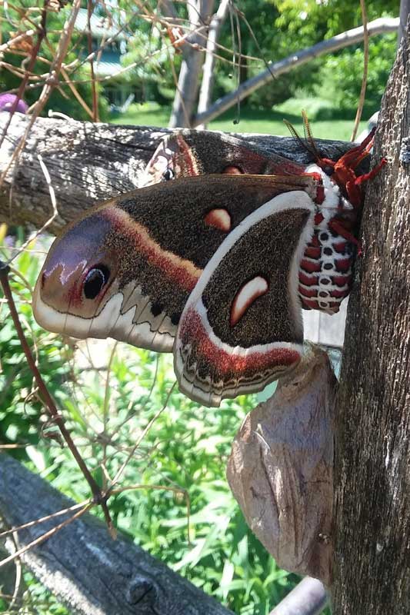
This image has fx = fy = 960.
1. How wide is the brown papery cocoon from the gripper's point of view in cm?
2.4 cm
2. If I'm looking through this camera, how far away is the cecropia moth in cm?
21.8 cm
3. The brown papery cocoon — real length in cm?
5.4 cm
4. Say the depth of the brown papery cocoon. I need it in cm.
23.0 cm
